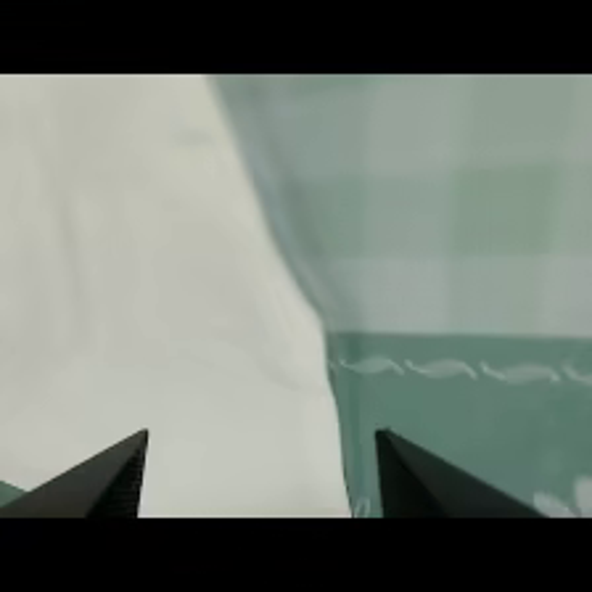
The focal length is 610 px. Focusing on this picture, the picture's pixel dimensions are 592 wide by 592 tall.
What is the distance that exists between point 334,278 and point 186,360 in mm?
123

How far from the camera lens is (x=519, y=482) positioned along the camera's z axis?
309 millimetres

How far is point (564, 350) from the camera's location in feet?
0.888

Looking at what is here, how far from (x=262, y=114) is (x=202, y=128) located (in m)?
0.036

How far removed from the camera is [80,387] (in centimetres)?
44.9

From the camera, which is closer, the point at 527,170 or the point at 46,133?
the point at 527,170

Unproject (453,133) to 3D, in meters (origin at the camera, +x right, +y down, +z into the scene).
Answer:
(0.082, -0.082, 0.255)

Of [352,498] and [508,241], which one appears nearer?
[508,241]

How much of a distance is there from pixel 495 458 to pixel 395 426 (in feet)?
0.173

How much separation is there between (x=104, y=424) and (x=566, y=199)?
1.112ft

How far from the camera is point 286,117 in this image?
0.286 metres

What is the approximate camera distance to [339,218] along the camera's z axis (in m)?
0.296

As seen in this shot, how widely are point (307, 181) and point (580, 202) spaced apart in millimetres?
119

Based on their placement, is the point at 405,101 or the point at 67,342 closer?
the point at 405,101

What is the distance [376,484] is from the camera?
0.355 meters

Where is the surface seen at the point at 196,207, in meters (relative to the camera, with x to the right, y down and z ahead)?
(-0.033, -0.067, 0.334)

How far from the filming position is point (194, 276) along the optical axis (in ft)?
1.167

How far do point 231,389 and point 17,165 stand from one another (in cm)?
19.5

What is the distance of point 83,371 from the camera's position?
0.439 metres

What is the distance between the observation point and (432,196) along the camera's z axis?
270 millimetres

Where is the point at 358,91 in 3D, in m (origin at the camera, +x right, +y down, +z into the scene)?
(0.044, -0.104, 0.265)
